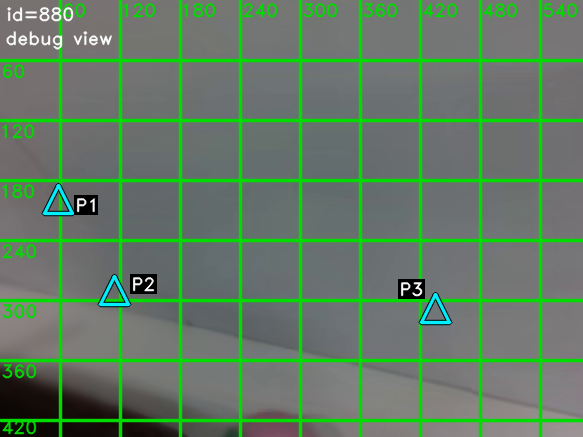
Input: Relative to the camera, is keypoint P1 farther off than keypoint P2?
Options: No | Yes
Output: No
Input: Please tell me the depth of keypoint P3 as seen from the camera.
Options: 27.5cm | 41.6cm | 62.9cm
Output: 27.5cm
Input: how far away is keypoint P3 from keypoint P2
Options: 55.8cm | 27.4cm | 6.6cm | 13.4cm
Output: 27.4cm
